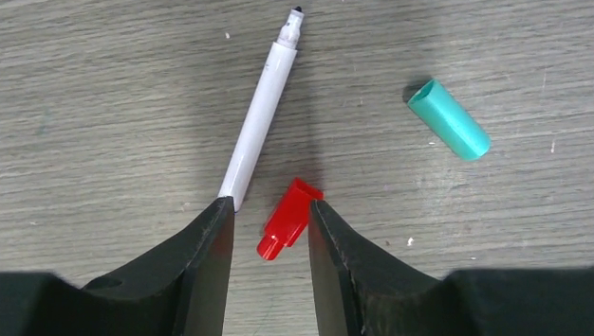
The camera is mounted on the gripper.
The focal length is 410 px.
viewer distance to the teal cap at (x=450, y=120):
14cm.
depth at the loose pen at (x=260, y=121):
15cm.
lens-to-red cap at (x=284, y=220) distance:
16cm.
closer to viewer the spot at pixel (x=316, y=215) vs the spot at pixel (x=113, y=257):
The spot at pixel (x=316, y=215).
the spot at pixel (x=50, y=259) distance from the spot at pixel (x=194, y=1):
13cm.
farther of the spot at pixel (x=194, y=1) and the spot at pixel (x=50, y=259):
The spot at pixel (x=50, y=259).
